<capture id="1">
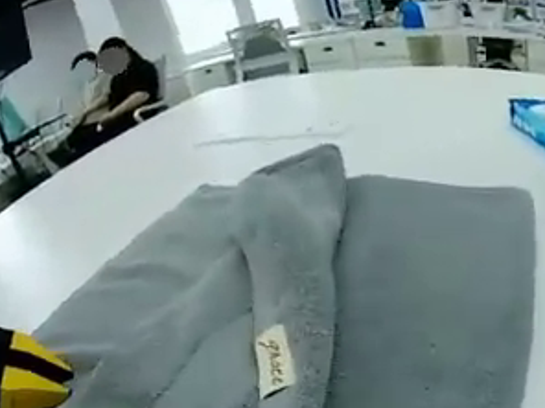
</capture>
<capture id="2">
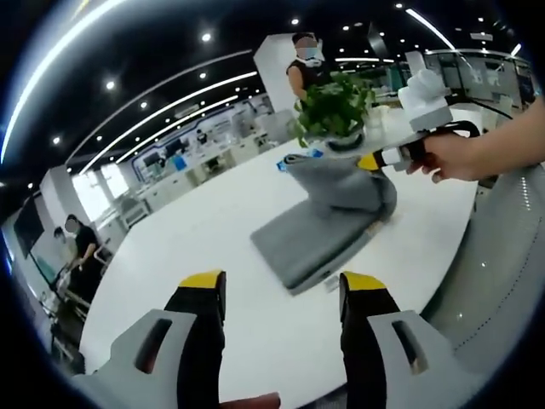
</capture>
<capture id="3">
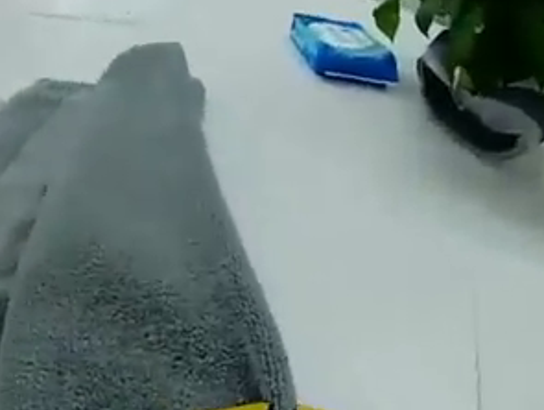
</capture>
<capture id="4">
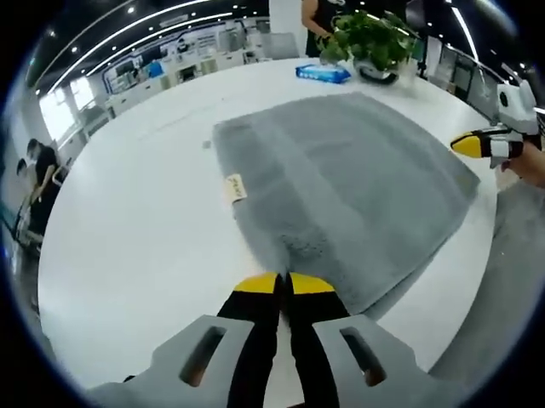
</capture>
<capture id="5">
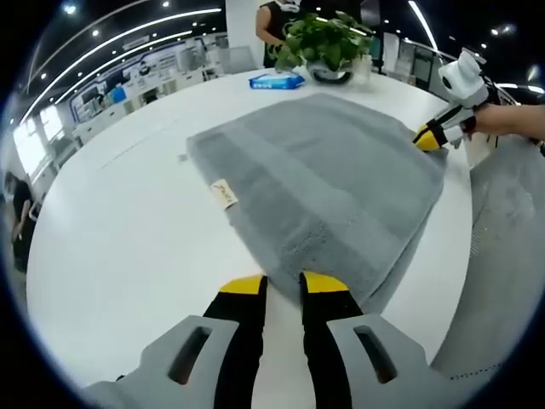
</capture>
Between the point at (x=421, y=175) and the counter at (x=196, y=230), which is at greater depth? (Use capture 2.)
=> The counter at (x=196, y=230), it's more distant.
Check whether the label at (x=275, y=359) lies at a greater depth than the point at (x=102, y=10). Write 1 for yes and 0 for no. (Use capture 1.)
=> 0
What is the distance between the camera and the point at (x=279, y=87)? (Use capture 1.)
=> It's about 1.029 metres away.
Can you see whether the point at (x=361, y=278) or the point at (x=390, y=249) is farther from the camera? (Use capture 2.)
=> The more distant is the point at (x=390, y=249).
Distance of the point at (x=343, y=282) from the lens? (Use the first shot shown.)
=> About 0.222 metres.
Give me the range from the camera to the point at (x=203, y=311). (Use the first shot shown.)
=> Around 0.219 metres.
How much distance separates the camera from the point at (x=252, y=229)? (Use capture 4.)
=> Looks like 0.152 metres.
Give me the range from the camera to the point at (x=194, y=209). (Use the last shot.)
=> I'd estimate 0.173 metres.
